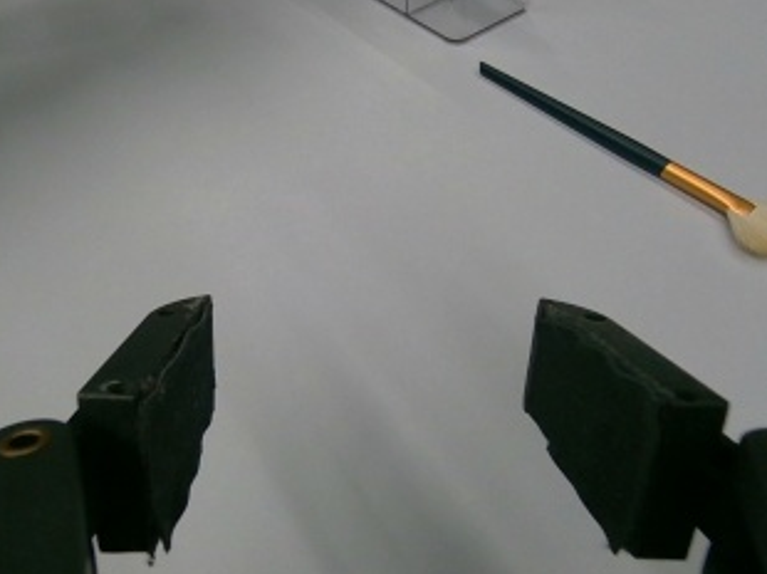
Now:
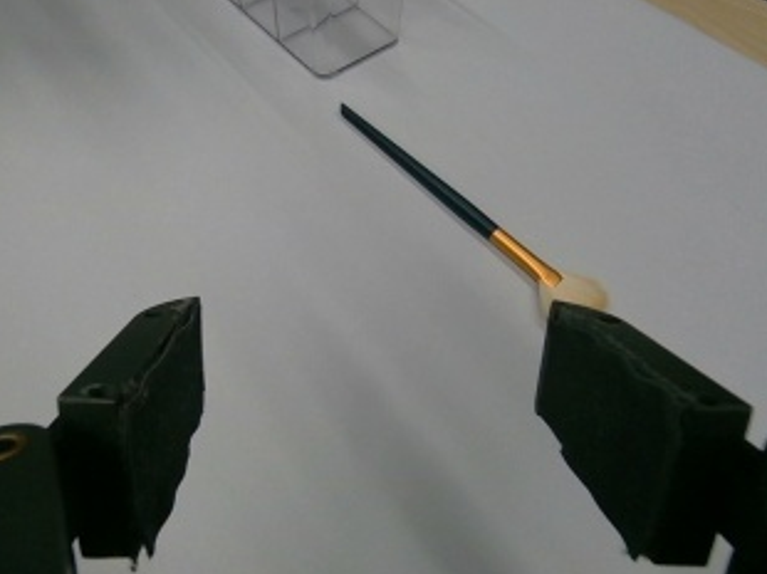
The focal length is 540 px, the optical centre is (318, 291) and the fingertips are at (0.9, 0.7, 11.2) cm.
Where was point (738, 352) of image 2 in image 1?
out of view
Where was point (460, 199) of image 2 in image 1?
[621, 138]
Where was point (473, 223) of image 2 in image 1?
[638, 161]
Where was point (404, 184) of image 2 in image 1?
[552, 129]
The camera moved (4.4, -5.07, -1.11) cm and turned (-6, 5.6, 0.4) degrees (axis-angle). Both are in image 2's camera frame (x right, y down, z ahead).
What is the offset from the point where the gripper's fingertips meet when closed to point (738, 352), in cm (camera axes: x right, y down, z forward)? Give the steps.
Same point in image 1: out of view, so can't triangulate
Depth ~ 21.5 cm
Right of the camera ~ 16.9 cm
Down from the camera ~ 2.5 cm
Offset = (right, down, depth) - fingertips = (16.9, 2.5, 21.5) - (0.9, 0.7, 11.2) = (16.0, 1.8, 10.3) cm
Would closing now pinch that exact spot? no
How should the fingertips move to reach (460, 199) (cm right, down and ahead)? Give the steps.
Same point in image 1: (621, 138)
Lens distortion: small
Without the rotation = (621, 138) rotated by (6, -5.6, -0.4) degrees = (563, 82)
Disparity in y = 82 - 199 = -117 px
Pixels from centre = 82 - 291 = -209 px
Depth = (focal length * move down - pixels from centre * move ahead) / disparity = (540 * (-5.07) - (-209) * (-1.11)) / (-117) = (-2737.8 - 231.99) / (-117) = -2969.79 / (-117) = 25.4 cm
Right of the camera = (x - centre x) * depth / focal length = (460 - 318) * 25.4 / 540 = 6.7 cm
Down from the camera = (y - centre y) * depth / focal length = (199 - 291) * 25.4 / 540 = -4.3 cm
Offset = (right, down, depth) - fingertips = (6.7, -4.3, 25.4) - (0.9, 0.7, 11.2) = (5.8, -5.0, 14.2) cm
Would closing now pinch that exact spot? no
